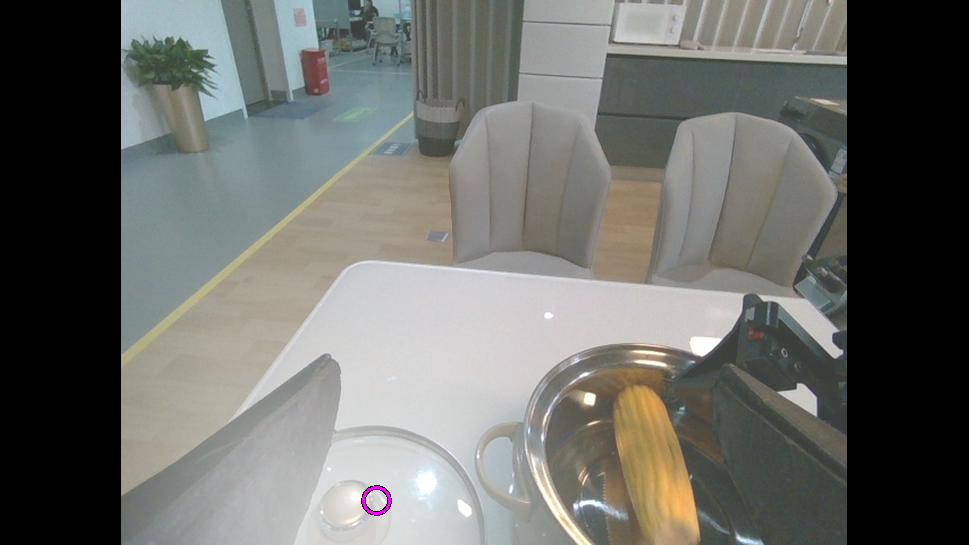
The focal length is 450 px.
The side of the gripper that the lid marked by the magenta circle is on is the left.
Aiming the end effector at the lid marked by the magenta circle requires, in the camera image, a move down.
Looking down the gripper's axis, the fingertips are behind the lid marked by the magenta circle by 175 millimetres.
